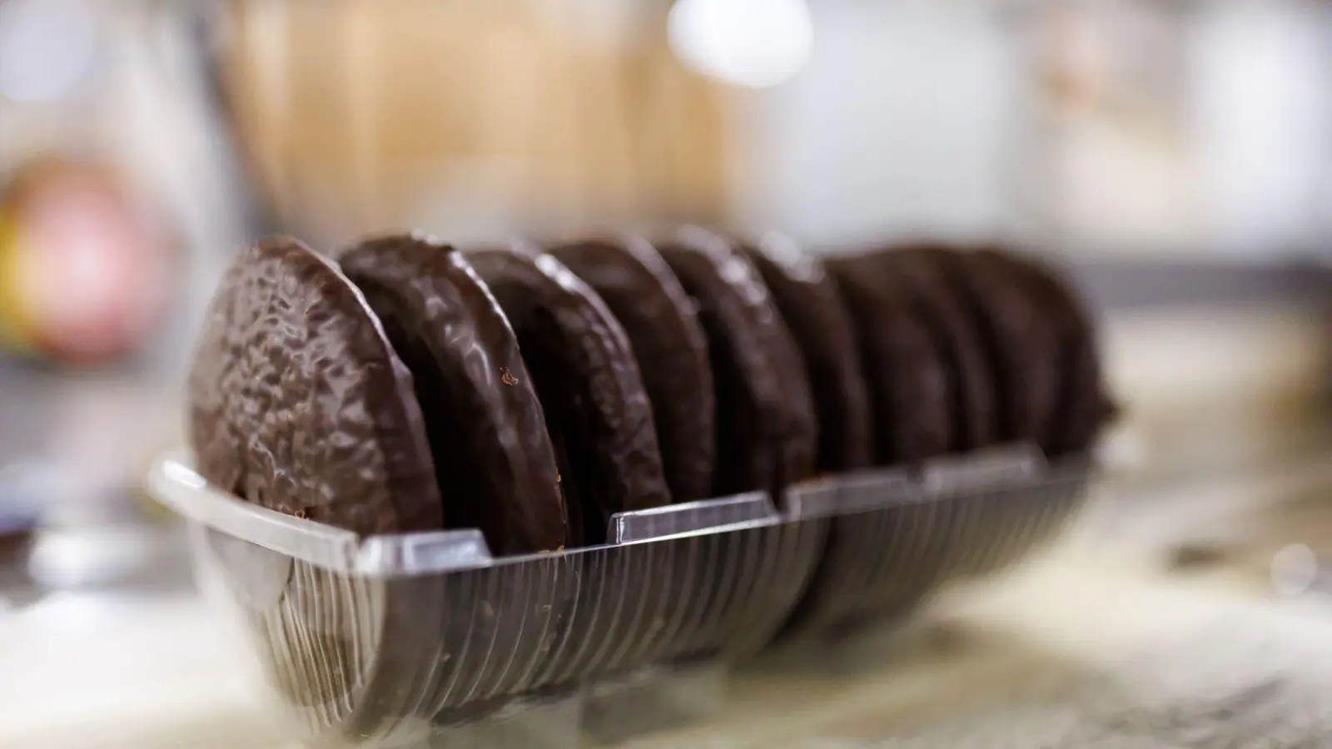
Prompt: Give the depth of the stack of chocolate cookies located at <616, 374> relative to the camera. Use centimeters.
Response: 29.2

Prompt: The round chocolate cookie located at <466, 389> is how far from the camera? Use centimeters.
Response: 27.6

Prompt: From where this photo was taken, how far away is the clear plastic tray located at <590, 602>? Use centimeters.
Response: 29.0

